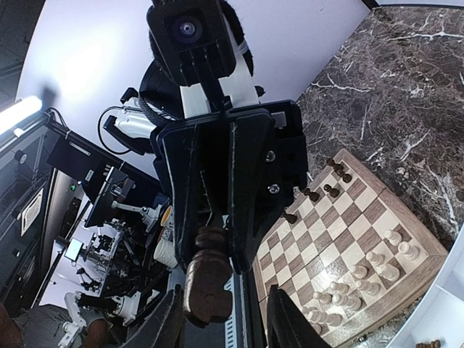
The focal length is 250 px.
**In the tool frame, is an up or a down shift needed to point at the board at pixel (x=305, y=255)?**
Shift down.

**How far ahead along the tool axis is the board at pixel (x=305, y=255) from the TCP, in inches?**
8.6 in forward.

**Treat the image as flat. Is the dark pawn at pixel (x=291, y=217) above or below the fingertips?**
In the image, the dark pawn at pixel (x=291, y=217) is above the fingertips.

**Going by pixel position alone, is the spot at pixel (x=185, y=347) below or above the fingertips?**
The spot at pixel (x=185, y=347) appears below the fingertips in the picture.

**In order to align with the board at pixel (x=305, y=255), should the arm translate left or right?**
It's right for the board at pixel (x=305, y=255).

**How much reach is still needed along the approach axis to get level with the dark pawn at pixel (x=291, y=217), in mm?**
Looks like 304 mm.

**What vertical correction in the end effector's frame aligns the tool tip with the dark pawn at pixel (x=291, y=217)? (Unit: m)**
Shift 0.176 m down.

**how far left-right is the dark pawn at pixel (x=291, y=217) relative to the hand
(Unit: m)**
It's 0.120 m right.

